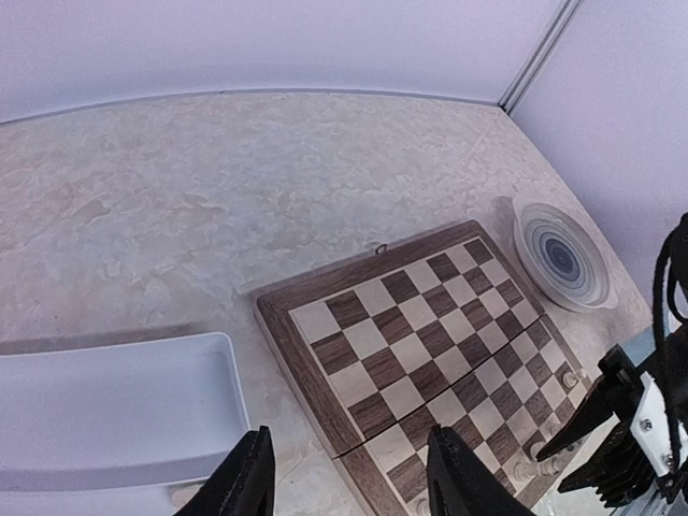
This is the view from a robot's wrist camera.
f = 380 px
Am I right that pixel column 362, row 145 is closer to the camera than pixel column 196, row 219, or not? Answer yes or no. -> no
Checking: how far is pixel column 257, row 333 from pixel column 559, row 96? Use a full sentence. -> Between pixel column 257, row 333 and pixel column 559, row 96, the distance is 0.790 m.
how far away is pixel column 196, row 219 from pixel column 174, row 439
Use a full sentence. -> From pixel column 174, row 439 to pixel column 196, row 219 it is 0.212 m.
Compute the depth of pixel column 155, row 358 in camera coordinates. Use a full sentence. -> From where the picture was taken, pixel column 155, row 358 is about 0.269 m away.
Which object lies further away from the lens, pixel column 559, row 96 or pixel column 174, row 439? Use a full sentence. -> Between pixel column 559, row 96 and pixel column 174, row 439, the one lying at greater depth is pixel column 559, row 96.
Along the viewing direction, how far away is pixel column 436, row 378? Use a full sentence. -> Seen from the camera, pixel column 436, row 378 lies at a depth of 0.310 m.
